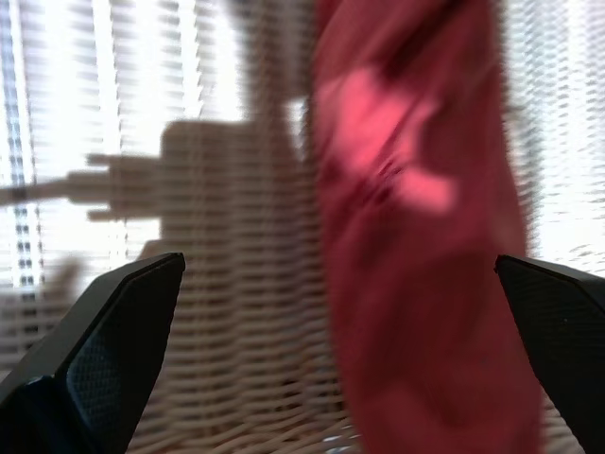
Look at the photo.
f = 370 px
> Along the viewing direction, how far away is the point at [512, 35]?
179 mm
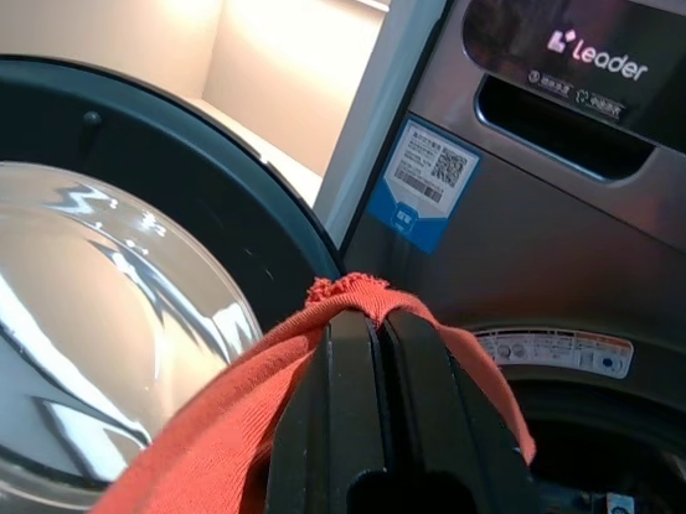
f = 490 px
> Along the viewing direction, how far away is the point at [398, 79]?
313 mm
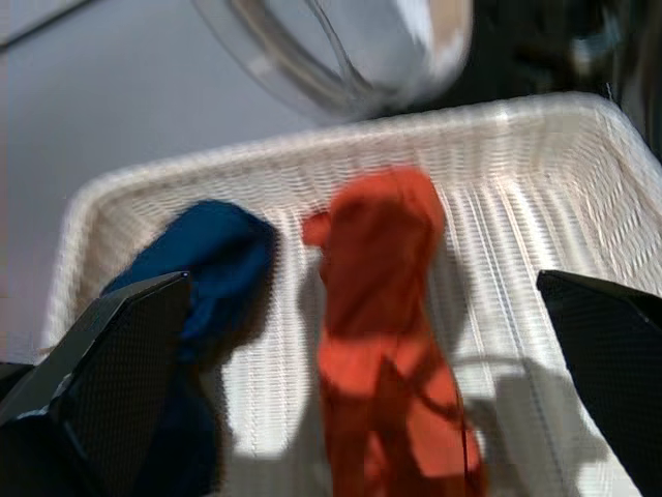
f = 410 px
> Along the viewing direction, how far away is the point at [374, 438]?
249 mm
